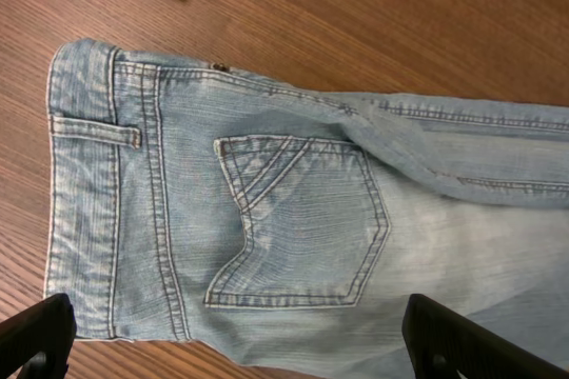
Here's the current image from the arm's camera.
Query: Determine the left-right offset of the denim from the fingertips. In mm, please.
Result: right by 22 millimetres
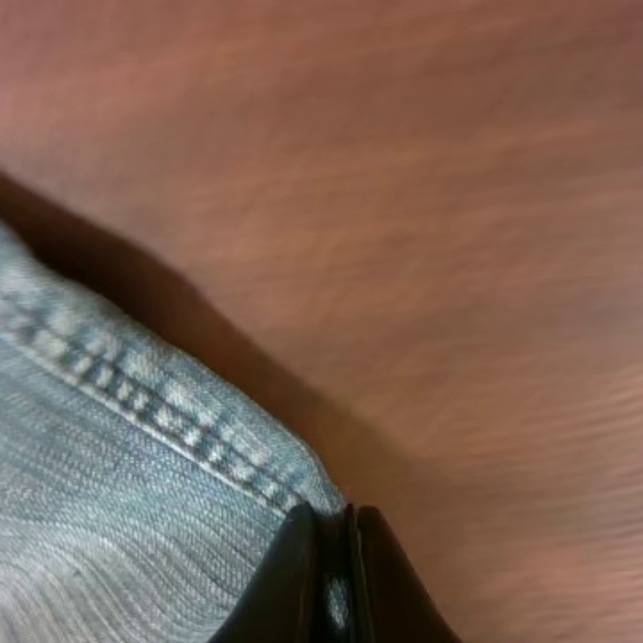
Query: Determine the left-right offset of the denim from the fingertips. In mm, please.
Result: left by 58 millimetres
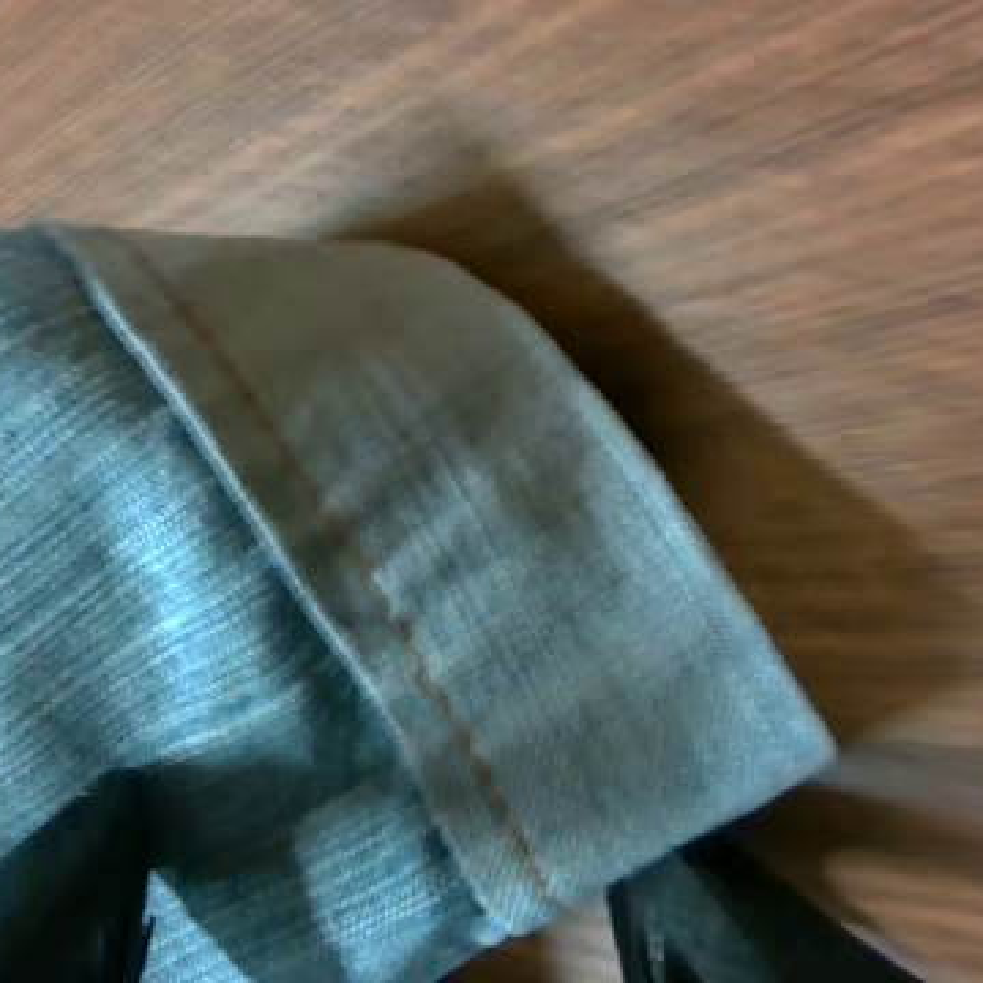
Query: Determine the left-right offset of the denim at 290,561 from the fingertips. In mm, please.
Result: left by 9 millimetres
